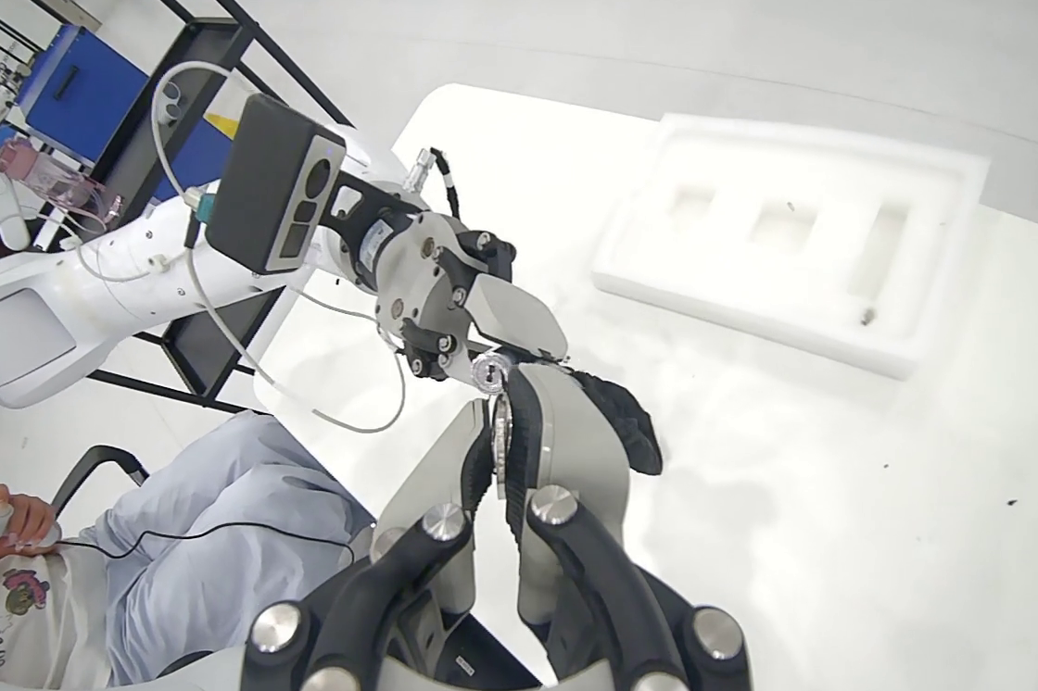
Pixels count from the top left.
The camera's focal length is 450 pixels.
Query: Compute the real length of the white foam block. In meters, please.
Result: 0.30
Query: Tell me the distance between the camera and the white foam block. In meters, please.
Result: 0.40
